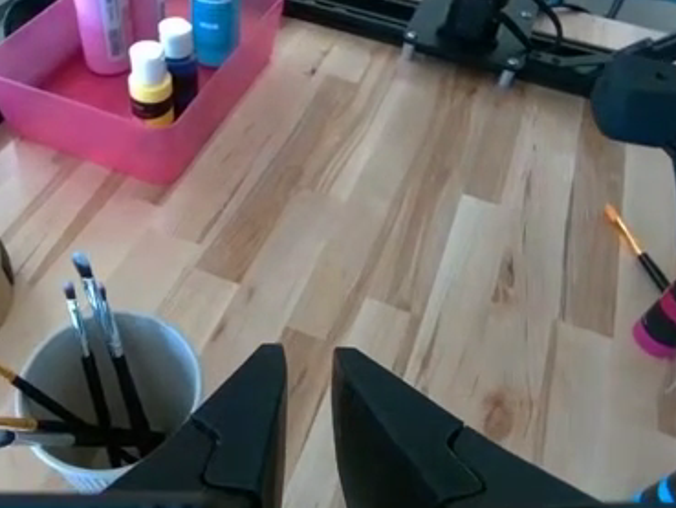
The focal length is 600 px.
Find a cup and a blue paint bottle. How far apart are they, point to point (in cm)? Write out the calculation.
Cup: pixel (162, 358), depth ≈ 29.7 cm
Blue paint bottle: pixel (222, 21), depth ≈ 56.7 cm
Difference in the image plane ≈ 28.8 cm
Depth difference = 56.7 - 29.7 = 27.0 cm
Straight-line distance = sqrt(difference in the image plane^2 + depth difference^2) = sqrt(28.8^2 + 27.0^2) = 39.5 cm
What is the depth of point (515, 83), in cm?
62.4
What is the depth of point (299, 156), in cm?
53.5
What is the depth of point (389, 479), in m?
0.073
